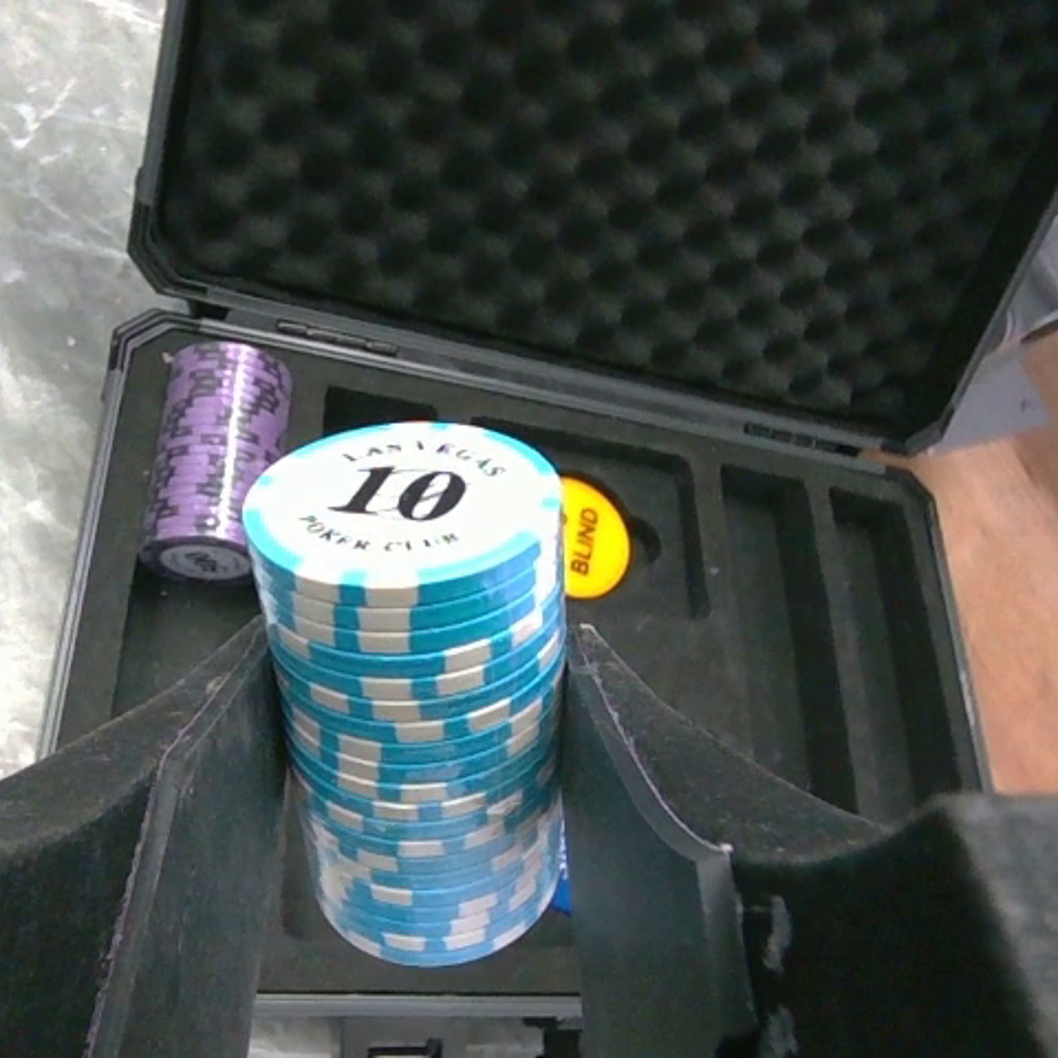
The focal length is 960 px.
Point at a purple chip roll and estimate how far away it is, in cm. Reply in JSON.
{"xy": [228, 380], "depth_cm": 29.4}
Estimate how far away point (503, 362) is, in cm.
34.6
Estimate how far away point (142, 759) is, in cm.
9.1
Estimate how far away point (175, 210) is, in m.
0.316
